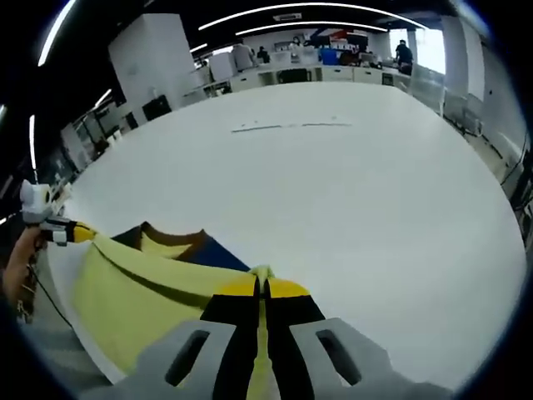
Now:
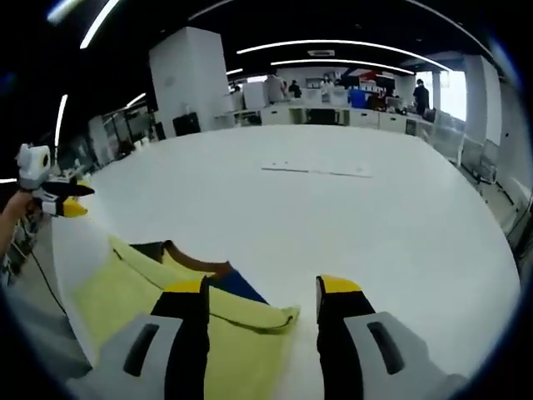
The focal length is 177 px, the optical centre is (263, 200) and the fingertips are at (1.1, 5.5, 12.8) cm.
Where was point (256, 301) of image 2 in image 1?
[228, 268]
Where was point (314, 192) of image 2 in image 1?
[288, 145]
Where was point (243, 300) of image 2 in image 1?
[215, 270]
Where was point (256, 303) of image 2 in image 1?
[229, 271]
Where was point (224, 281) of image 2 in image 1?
[199, 251]
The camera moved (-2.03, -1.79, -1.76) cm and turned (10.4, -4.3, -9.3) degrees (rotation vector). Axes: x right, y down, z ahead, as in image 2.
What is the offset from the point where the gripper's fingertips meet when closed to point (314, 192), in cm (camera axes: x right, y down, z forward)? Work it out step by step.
In image 1: (288, 145)
Lens distortion: small
Corrected for the turn = (288, 145) rotated by (-10.4, 4.3, 9.3) degrees = (306, 184)
Parallax in x = 306 - 314 = -8 px, too small to triangulate
Depth ≈ 34.2 cm
Right of the camera ≈ 10.1 cm
Down from the camera ≈ -1.5 cm
From the fingertips = (right, down, depth) - fingertips = (10.1, -1.5, 34.2) - (1.1, 5.5, 12.8) = (9.0, -7.0, 21.4) cm
Would the fingertips close on that exact spot? no
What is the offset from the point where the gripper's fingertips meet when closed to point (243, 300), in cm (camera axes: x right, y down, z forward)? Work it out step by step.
In image 1: (215, 270)
Lens distortion: too large to triangulate
Depth ≈ 17.3 cm
Right of the camera ≈ -2.2 cm
Down from the camera ≈ 11.1 cm
From the fingertips = (right, down, depth) - fingertips = (-2.2, 11.1, 17.3) - (1.1, 5.5, 12.8) = (-3.3, 5.6, 4.5) cm
Would the fingertips close on that exact spot? no
